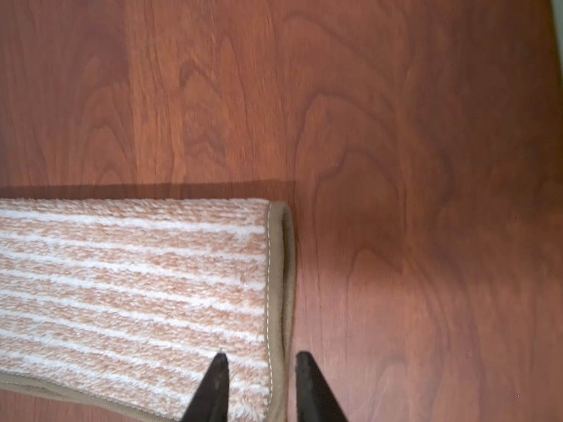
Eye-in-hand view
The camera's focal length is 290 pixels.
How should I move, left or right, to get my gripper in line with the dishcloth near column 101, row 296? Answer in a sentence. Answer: Horizontally, the dishcloth near column 101, row 296 is offset from the gripper to the left.
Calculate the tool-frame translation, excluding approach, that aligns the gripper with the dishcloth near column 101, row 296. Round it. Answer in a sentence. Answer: To line the gripper up with the dishcloth near column 101, row 296 in its own frame, it should move 0.11 metres to the left and 0.04 metres down.
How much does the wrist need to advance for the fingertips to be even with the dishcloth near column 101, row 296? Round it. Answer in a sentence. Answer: The forward distance from the fingertips along the approach axis to the dishcloth near column 101, row 296 is 0.08 metres.
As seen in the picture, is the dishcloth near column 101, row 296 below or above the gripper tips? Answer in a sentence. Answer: The dishcloth near column 101, row 296 appears above the gripper tips in the picture.
